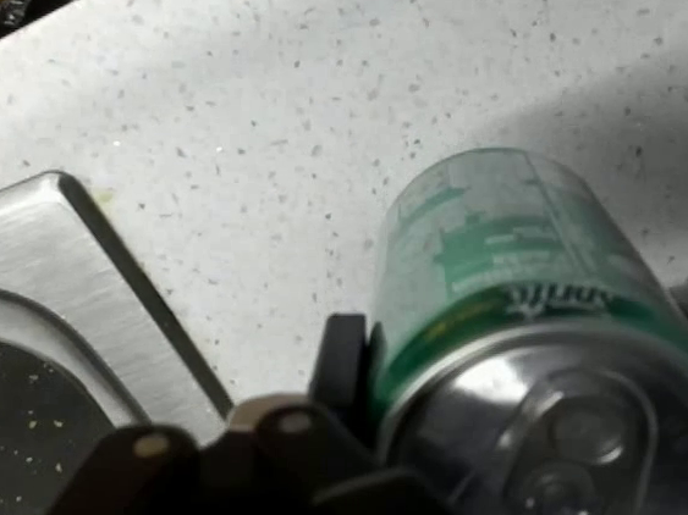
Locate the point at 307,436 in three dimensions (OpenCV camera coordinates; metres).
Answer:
(-0.005, 0.024, 0.119)

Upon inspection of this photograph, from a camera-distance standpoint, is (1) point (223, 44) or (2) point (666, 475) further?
(1) point (223, 44)

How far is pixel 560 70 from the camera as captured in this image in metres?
0.270

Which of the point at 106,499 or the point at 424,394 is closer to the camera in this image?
the point at 106,499

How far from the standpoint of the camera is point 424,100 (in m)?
0.277

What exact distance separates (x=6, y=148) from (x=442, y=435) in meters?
0.216

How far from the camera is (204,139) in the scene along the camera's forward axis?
287mm

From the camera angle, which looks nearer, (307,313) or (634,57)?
(634,57)

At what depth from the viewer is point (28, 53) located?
280mm

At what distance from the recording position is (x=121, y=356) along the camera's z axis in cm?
32.0

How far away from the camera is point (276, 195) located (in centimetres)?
29.4

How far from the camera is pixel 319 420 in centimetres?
12.3

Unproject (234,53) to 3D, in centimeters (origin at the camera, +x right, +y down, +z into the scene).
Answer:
(-3.3, -6.2, 27.4)

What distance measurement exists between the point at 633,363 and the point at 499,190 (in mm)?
57

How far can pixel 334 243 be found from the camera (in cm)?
30.0

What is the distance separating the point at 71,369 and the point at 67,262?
1.84 inches

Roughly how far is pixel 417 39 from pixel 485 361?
0.166 m
